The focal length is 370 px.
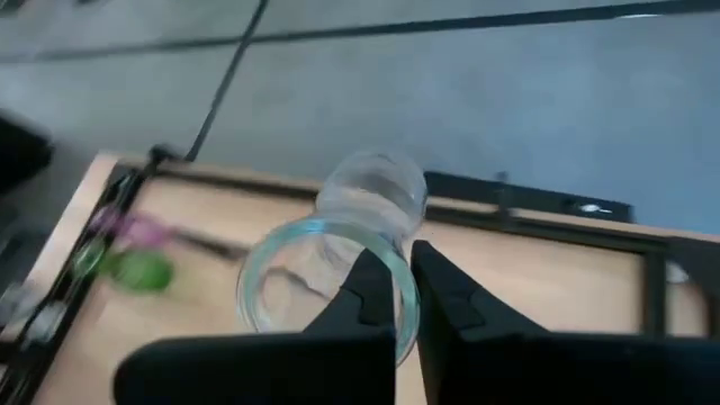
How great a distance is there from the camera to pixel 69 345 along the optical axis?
64.3 cm

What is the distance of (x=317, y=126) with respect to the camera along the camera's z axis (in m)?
1.738

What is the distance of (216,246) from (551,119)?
128.9 centimetres

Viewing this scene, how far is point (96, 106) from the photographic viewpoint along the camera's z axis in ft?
7.895

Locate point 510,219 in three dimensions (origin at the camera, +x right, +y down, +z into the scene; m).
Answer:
(0.189, 0.023, 0.452)

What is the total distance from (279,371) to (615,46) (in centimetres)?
181.2

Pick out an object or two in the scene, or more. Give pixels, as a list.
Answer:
- clear glass bud vase [336,253]

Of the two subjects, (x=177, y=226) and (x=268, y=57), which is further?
(x=268, y=57)

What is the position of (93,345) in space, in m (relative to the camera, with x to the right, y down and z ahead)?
(-0.456, 0.250, 0.625)

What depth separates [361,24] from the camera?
1.924 metres

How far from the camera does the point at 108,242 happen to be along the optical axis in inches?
27.07

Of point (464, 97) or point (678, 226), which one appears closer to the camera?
point (678, 226)

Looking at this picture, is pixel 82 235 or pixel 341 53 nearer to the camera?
pixel 82 235

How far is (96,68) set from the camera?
2.604 m

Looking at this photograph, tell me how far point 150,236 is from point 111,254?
0.094 meters

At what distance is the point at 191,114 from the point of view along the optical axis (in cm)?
205.4

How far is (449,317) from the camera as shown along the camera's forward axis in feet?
0.210

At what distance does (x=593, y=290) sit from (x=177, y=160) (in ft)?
2.414
